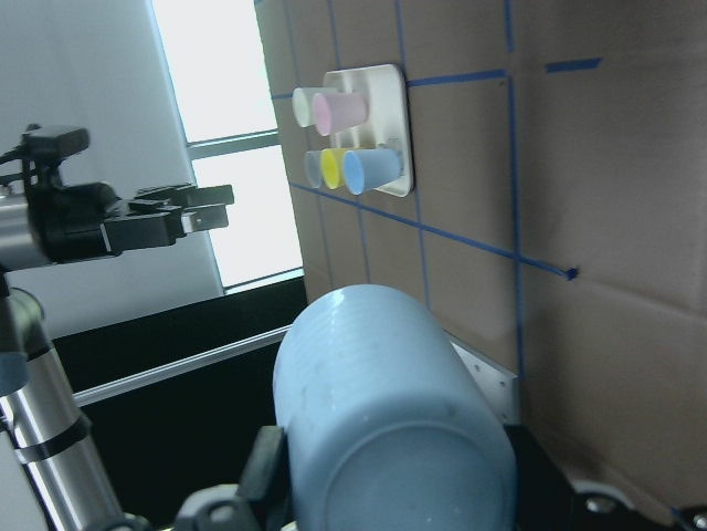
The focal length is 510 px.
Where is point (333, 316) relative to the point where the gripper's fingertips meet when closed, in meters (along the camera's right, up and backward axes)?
(-0.020, 0.042, -0.005)

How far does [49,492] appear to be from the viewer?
0.61 metres

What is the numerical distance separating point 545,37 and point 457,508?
0.56 meters

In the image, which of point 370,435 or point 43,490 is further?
point 43,490

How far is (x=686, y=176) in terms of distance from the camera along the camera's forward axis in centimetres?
46.0

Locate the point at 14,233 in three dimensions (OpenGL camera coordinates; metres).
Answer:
(-0.308, 0.025, -0.453)

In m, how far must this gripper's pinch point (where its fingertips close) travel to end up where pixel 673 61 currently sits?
0.45

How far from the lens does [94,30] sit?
201.8 cm

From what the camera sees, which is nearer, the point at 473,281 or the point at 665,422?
the point at 665,422

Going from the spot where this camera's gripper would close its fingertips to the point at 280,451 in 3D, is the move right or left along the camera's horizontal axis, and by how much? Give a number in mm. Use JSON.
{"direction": "left", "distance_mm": 32}

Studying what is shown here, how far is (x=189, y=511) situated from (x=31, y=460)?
2.080ft

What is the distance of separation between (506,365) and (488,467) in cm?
70.5

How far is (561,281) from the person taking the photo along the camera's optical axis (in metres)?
0.63

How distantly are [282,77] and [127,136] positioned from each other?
114.4 cm

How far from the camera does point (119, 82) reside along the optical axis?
83.13 inches

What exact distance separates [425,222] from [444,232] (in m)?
0.06

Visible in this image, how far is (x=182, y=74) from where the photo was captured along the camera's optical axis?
2252mm

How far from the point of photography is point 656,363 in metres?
0.54

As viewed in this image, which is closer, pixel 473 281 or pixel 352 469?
pixel 352 469

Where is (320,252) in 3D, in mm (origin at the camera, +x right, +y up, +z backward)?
(-111, 27, -1444)

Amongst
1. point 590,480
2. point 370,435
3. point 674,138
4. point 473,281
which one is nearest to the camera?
point 370,435

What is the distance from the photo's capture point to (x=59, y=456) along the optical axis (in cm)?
61.3

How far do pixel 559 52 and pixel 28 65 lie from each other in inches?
83.86

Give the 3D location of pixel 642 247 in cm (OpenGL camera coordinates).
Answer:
(28.8, 1.5, -52.1)

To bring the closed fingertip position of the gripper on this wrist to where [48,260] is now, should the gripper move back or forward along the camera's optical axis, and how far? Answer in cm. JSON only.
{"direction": "forward", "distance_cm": 31.0}

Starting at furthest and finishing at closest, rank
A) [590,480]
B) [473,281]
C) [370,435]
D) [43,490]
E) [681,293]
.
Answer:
[473,281]
[590,480]
[43,490]
[681,293]
[370,435]

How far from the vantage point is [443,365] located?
0.13 m
